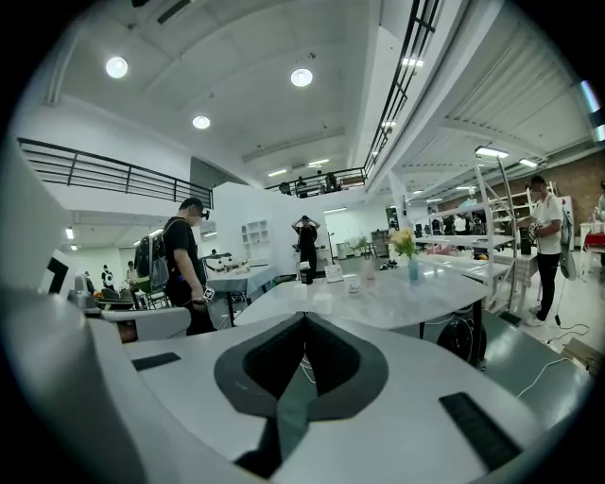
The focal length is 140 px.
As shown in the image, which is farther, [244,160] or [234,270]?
[244,160]

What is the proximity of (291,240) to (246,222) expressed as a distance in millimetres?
1596

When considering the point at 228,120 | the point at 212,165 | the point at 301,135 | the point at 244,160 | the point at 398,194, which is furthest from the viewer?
the point at 244,160

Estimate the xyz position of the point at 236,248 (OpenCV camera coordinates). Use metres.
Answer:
(-2.238, 0.120, 4.340)

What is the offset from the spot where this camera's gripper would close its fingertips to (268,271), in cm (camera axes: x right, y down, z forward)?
(-50.2, 32.2, 179.2)

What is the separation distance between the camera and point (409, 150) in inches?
79.10

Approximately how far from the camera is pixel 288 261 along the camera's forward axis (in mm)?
4111

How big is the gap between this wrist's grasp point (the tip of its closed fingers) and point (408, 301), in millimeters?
596

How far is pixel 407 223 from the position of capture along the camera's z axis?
273.3 centimetres

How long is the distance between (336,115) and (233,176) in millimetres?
5243

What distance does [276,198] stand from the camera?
13.888ft

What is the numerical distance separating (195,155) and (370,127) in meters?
6.298

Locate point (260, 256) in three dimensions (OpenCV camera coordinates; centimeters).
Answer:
(-138.4, 37.1, 419.7)

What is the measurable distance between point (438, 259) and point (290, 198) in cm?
405.1

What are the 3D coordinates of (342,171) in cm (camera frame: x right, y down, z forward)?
(148.0, -295.7, 532.6)

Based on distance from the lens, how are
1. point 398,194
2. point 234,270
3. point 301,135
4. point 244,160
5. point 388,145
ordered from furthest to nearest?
point 244,160 > point 301,135 > point 398,194 > point 388,145 > point 234,270

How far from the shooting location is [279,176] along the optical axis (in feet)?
24.577

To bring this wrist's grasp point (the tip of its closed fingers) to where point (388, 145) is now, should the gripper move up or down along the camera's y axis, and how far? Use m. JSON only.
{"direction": "up", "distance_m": 2.121}

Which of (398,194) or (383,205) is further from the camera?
(383,205)

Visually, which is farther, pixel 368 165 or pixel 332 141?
pixel 332 141

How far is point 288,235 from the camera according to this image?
4.131 m

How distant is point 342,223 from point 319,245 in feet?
7.135

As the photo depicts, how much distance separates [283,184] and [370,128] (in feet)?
13.394

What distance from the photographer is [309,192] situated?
5.703 m

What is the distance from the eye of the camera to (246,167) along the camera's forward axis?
21.541ft

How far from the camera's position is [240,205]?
4.349 meters

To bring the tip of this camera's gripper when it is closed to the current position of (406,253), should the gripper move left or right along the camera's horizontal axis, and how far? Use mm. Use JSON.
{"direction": "right", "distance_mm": 574}
